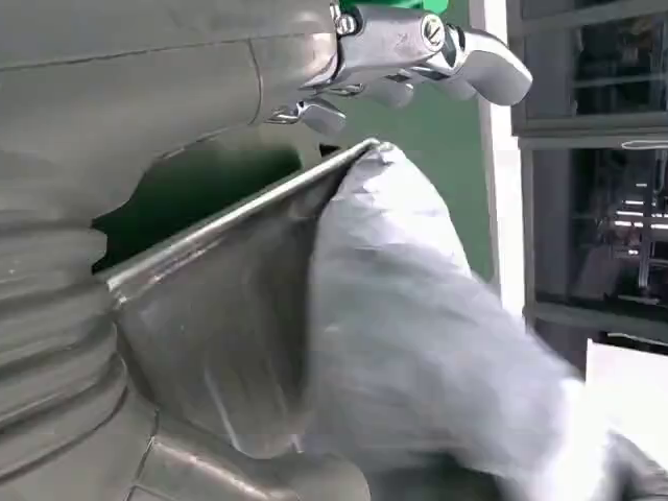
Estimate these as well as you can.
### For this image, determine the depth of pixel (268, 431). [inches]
About 11.3 in.

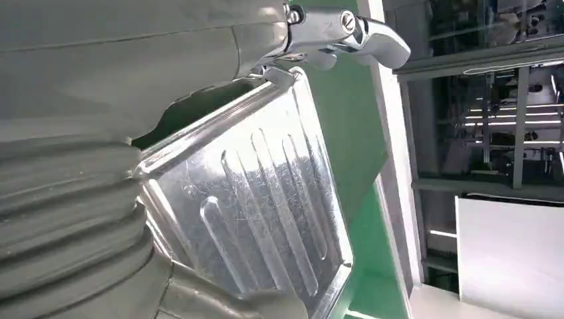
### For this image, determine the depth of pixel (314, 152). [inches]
About 14.3 in.

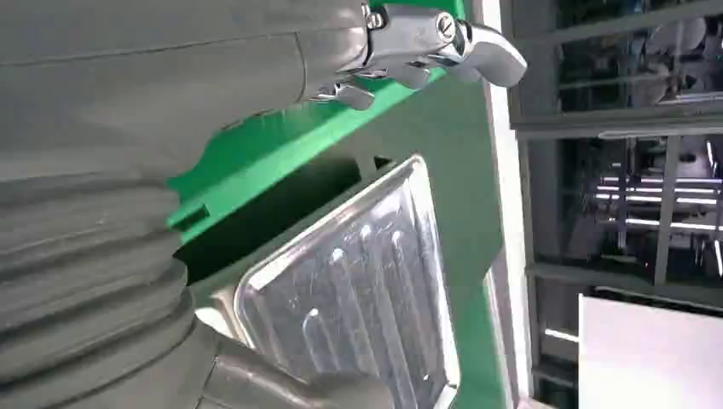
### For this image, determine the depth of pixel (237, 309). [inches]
About 8.6 in.

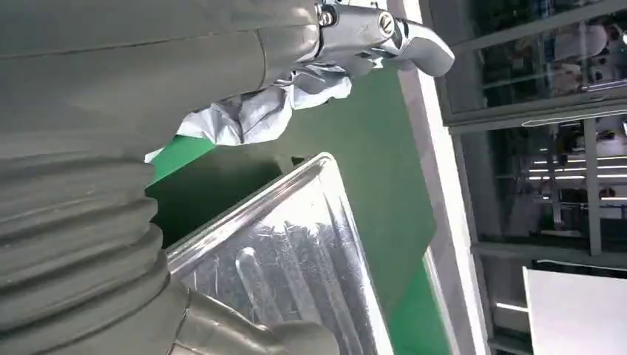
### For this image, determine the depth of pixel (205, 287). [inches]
About 9.1 in.

